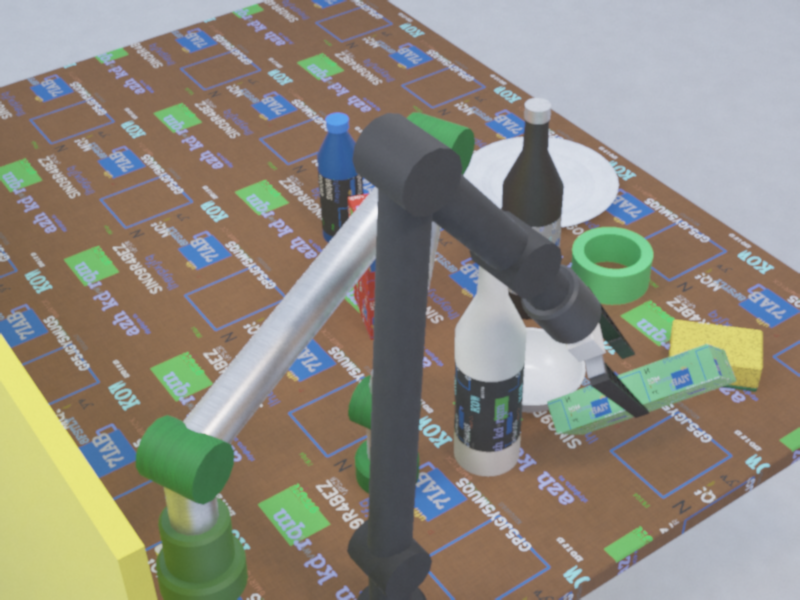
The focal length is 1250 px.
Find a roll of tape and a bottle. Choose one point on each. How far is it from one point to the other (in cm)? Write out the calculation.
Roll of tape: pixel (615, 251), depth ≈ 169.9 cm
Bottle: pixel (489, 381), depth ≈ 132.5 cm
Offset in the image plane ≈ 25.0 cm
Depth offset = 169.9 − 132.5 = 37.4 cm
Straight-line distance = √(offset in the image plane² + depth offset²) = √(25.0² + 37.4²) = 45.0 cm
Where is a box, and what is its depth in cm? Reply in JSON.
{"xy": [646, 388], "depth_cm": 129.6}
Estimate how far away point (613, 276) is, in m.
1.613
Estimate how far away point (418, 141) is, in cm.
90.0
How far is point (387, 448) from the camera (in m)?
1.081
